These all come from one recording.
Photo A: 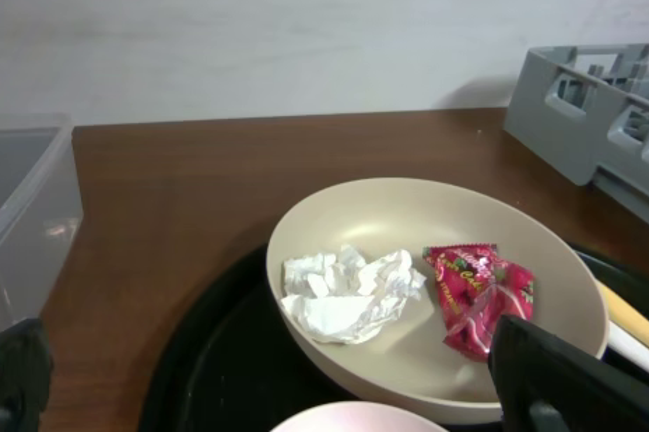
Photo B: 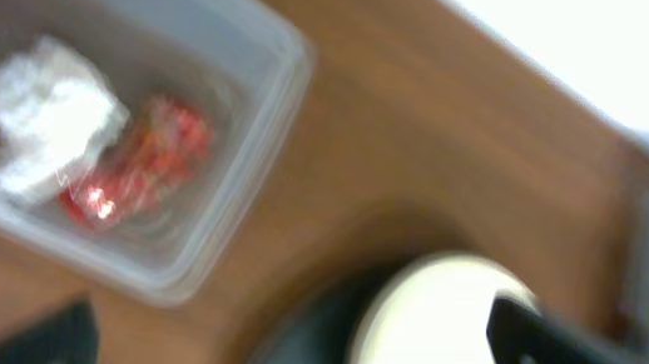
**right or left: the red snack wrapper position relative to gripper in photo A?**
right

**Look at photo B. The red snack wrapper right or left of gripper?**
left

